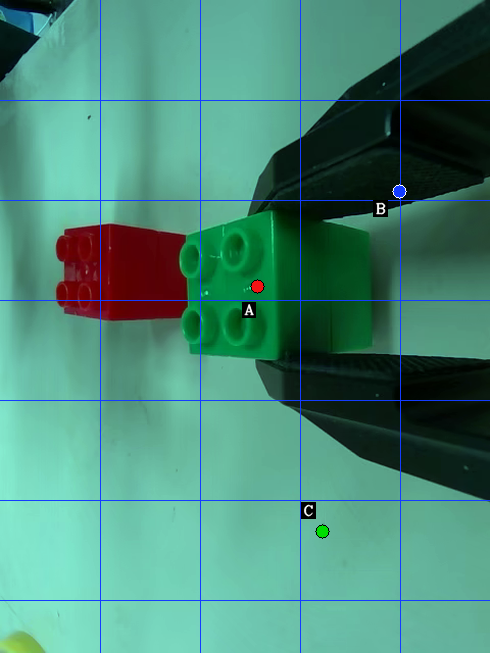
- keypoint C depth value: 0.114 m
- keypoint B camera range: 0.075 m
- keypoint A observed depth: 0.084 m
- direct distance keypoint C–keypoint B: 0.093 m
